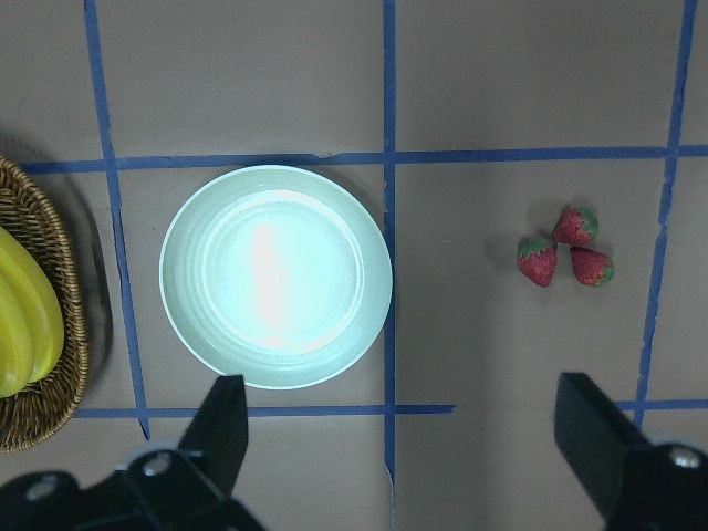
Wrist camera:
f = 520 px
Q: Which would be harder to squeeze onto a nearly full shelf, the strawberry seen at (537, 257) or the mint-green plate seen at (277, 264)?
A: the mint-green plate
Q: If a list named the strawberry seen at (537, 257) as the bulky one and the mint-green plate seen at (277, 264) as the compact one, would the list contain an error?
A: yes
